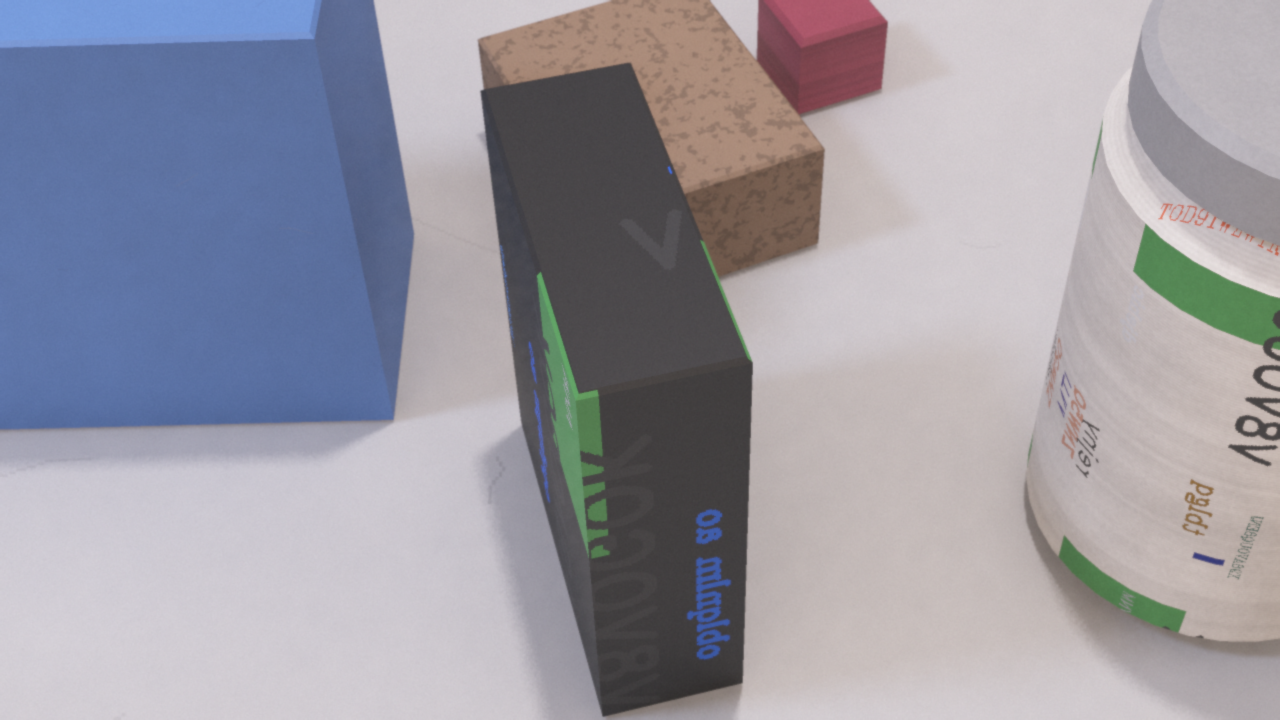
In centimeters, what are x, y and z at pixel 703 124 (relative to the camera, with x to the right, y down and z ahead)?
(1.3, -5.0, 36.6)

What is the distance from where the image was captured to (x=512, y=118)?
280mm

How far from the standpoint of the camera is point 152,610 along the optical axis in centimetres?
32.3

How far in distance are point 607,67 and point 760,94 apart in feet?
0.30

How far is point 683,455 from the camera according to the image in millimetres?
256

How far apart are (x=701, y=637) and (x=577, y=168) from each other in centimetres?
8.2

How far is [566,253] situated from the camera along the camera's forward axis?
0.849 ft

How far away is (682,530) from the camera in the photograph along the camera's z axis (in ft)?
0.88

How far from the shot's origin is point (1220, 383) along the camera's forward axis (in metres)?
0.26

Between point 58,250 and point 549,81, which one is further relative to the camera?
point 58,250

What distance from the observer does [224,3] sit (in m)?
0.28

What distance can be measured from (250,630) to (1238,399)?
0.581 ft

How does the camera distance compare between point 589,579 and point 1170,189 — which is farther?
point 589,579

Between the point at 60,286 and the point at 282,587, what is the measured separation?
6.9cm

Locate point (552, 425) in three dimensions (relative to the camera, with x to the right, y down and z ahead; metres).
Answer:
(-0.014, 0.011, 0.283)

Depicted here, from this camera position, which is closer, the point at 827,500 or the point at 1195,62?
the point at 1195,62

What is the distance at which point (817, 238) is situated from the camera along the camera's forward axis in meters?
0.38

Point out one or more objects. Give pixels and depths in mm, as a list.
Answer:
- box (624, 383): 241 mm
